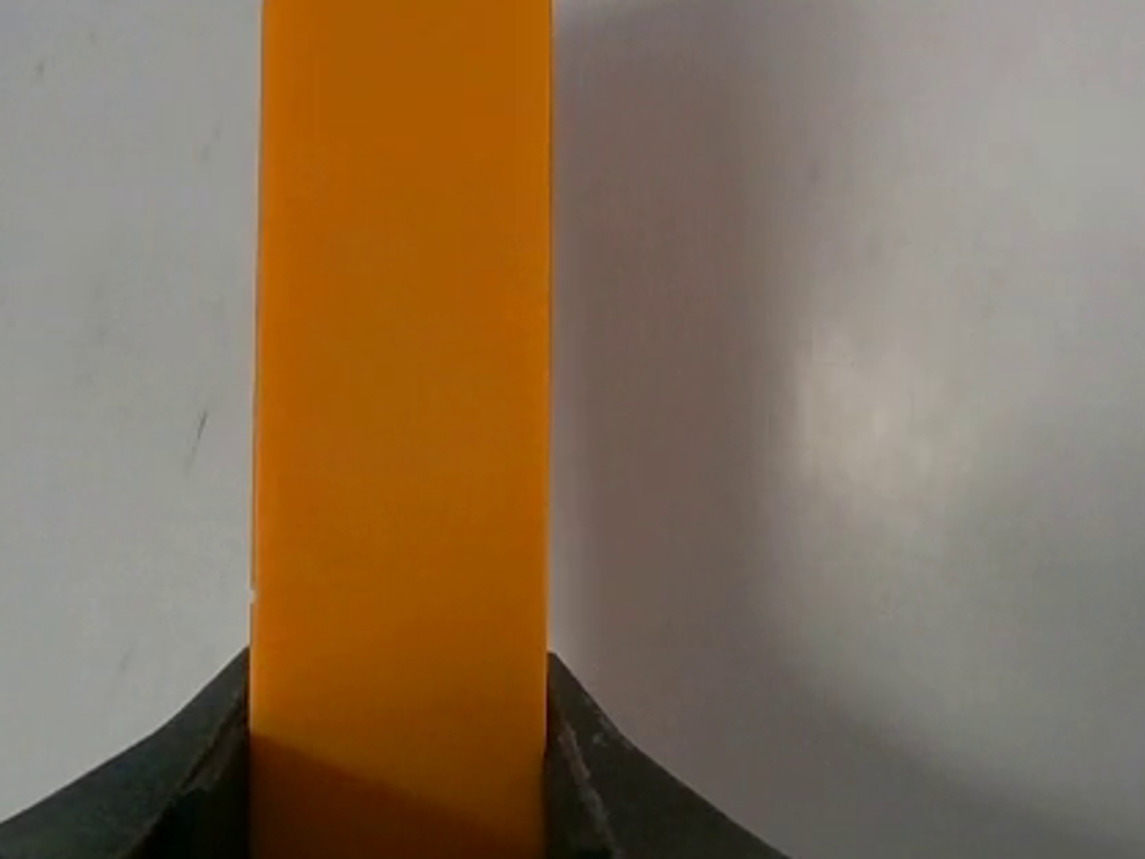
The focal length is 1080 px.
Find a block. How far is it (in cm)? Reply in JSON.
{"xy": [402, 429], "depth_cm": 11.0}
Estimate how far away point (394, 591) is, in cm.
10.9
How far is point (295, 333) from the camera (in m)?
0.11
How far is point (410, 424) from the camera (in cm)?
11.0
